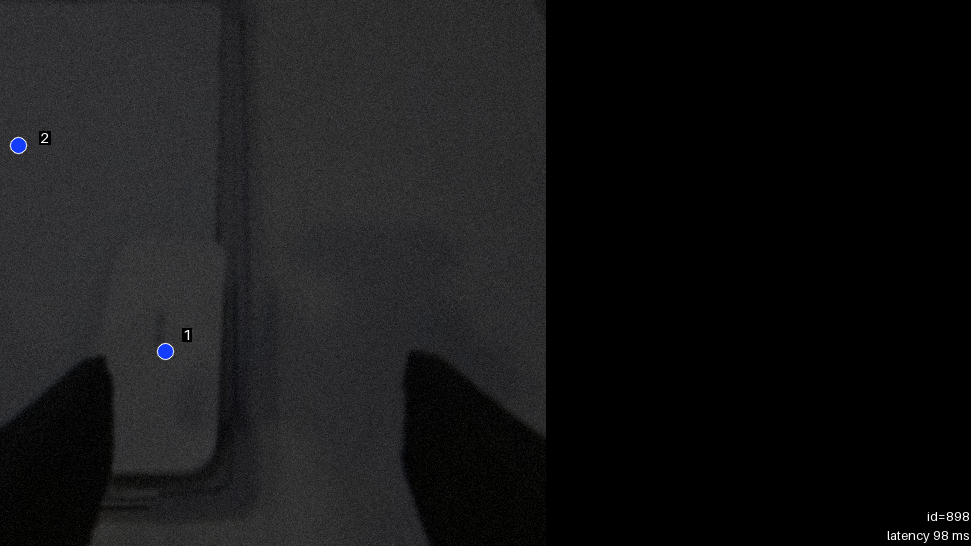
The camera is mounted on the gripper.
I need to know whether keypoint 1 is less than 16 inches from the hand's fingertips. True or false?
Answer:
true
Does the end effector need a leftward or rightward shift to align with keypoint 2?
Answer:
left
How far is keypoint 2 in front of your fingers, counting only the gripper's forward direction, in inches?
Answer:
12.8 inches
